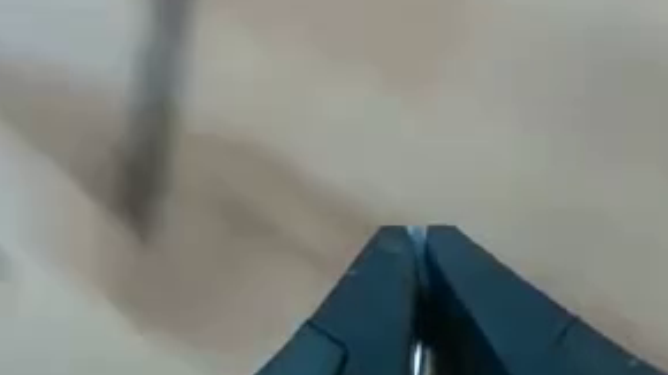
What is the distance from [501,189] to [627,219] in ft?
0.097

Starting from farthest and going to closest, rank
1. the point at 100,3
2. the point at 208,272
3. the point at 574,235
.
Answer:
the point at 100,3
the point at 208,272
the point at 574,235

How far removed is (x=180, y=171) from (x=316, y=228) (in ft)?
0.156

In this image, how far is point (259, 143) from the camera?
21.0 centimetres

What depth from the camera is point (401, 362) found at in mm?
68

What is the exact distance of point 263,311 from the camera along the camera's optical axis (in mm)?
197

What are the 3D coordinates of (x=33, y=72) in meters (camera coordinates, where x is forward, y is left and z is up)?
(0.250, 0.100, 0.039)

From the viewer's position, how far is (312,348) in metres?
0.071

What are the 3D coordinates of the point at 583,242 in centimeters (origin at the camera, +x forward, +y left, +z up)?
(16.9, -5.7, -1.2)

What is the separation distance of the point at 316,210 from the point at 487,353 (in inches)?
4.99

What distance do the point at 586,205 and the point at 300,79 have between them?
8.5cm

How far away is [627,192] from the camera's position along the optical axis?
168mm

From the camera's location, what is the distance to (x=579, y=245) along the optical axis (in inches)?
6.68

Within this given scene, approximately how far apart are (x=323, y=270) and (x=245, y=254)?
2.4 cm

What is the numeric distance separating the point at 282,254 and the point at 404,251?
0.352 feet

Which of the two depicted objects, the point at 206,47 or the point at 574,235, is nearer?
the point at 574,235

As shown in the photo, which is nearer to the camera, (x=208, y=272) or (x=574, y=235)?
(x=574, y=235)

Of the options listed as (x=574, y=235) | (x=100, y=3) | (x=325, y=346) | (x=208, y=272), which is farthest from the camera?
(x=100, y=3)

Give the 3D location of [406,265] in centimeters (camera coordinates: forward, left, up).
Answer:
(9.0, -0.9, -0.9)

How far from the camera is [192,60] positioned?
0.226 meters

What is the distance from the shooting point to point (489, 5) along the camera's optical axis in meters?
0.192

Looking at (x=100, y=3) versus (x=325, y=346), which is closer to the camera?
(x=325, y=346)

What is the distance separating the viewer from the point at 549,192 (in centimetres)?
17.5
